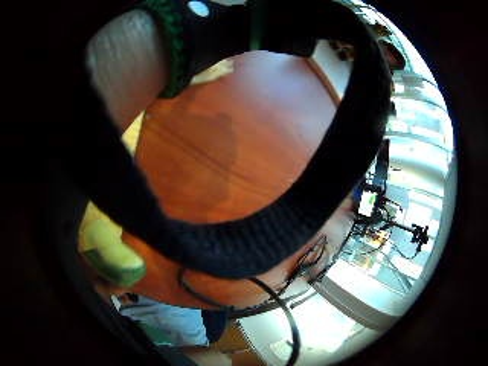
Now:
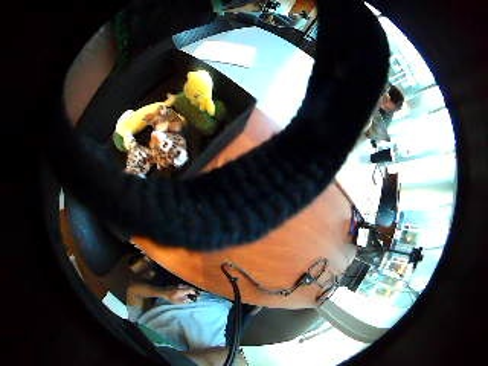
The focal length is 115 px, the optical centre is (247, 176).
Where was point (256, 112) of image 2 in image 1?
out of view
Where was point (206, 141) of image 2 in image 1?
out of view
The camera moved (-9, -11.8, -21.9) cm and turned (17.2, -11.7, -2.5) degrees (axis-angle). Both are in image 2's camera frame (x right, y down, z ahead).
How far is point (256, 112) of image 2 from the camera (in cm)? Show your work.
In image 1: out of view, so can't triangulate
Depth by eye ≈ 35.8 cm
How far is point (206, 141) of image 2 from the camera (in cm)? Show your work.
In image 1: out of view, so can't triangulate
Depth by eye ≈ 29.3 cm
